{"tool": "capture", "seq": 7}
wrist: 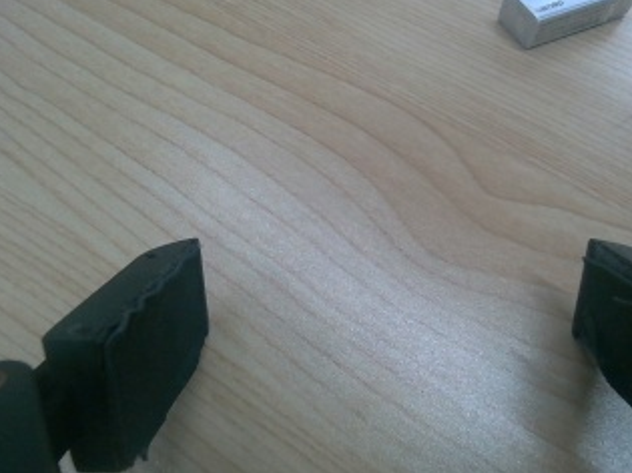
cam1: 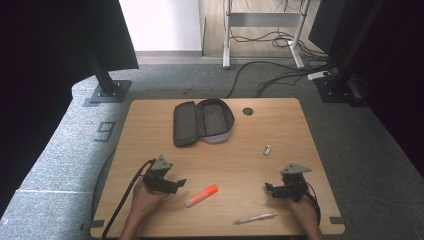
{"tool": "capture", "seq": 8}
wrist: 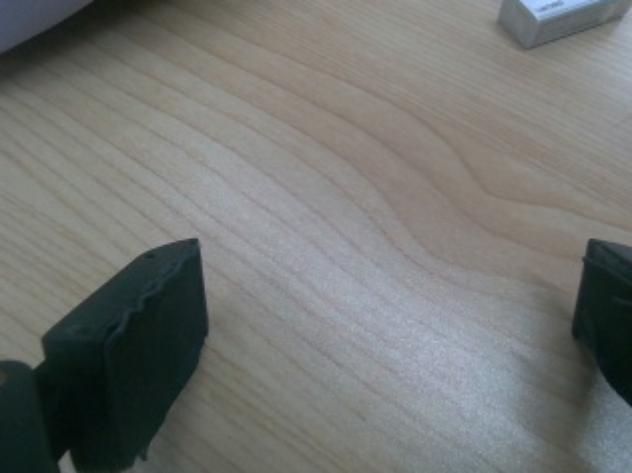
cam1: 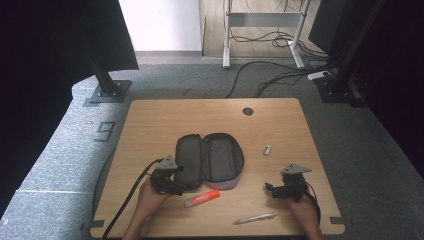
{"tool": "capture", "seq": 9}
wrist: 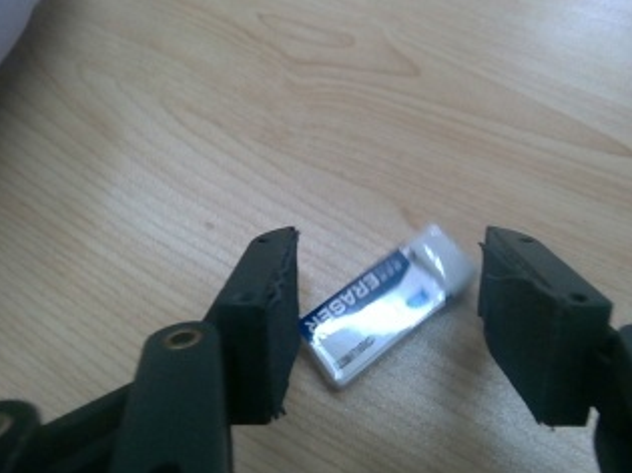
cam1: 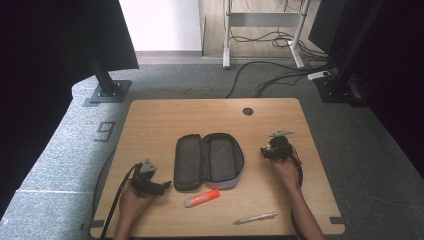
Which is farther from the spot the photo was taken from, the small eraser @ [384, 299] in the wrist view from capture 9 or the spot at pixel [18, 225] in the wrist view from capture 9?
spot at pixel [18, 225] in the wrist view from capture 9
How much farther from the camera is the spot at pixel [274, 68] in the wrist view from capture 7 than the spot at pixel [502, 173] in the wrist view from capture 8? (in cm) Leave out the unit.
2.5
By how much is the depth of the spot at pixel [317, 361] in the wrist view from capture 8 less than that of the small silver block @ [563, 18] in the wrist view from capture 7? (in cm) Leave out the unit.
3.5
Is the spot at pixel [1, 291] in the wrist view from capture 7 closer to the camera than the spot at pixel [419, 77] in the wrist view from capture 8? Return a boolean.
True
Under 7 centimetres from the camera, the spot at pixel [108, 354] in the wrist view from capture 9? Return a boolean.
False
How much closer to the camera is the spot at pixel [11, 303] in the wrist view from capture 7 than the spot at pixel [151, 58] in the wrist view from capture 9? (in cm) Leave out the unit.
4.1
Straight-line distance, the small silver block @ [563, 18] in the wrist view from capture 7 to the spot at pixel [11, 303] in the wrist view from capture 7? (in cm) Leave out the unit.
17.5
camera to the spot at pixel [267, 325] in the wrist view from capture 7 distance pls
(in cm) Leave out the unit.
10.1
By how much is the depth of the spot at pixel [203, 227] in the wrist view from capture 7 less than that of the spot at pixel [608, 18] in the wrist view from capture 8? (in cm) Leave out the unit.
2.5
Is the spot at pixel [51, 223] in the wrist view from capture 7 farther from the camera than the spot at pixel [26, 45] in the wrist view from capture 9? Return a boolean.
False
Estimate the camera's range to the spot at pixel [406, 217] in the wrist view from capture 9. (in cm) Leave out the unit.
12.1
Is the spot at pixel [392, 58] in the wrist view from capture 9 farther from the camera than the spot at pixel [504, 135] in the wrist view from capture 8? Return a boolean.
True
